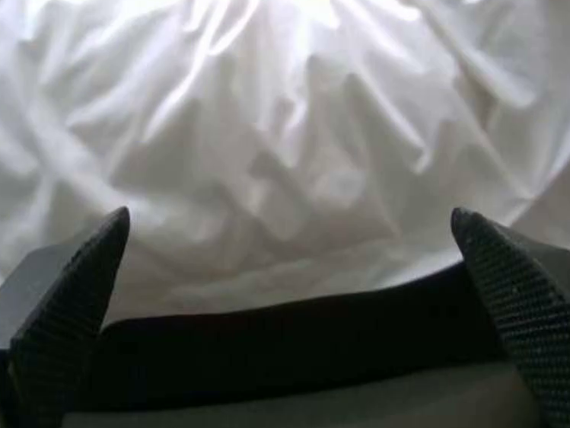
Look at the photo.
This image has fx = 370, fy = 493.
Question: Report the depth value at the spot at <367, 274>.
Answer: 11.1 in

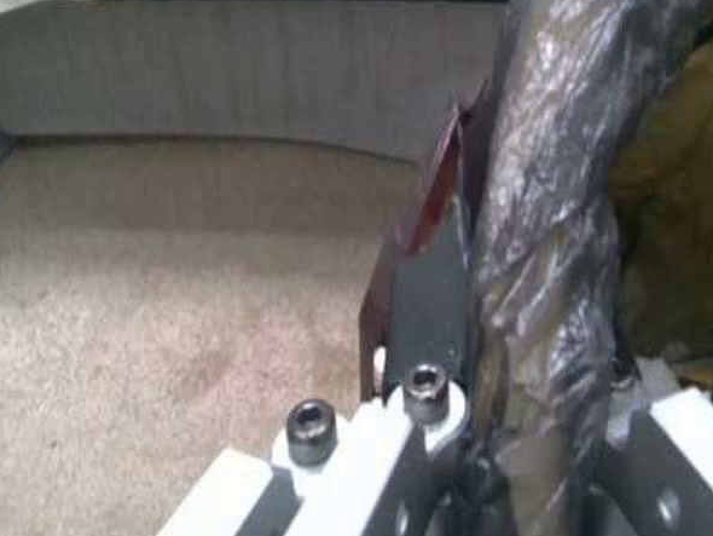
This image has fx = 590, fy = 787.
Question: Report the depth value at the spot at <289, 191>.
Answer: 26.2 in

